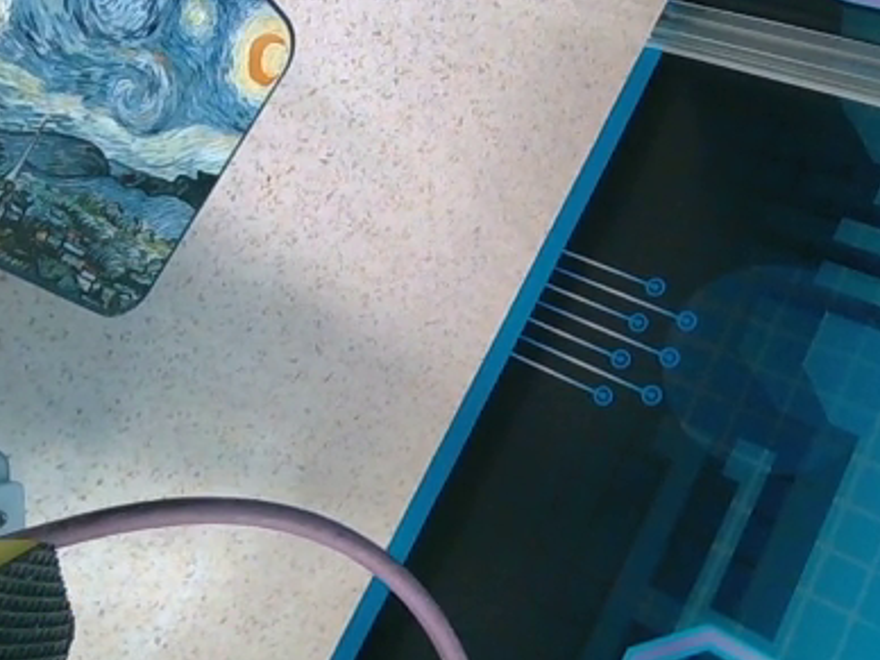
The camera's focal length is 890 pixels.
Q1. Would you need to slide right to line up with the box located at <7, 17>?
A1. no

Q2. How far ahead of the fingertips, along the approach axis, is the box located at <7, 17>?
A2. 179 mm

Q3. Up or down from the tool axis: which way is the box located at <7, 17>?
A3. up

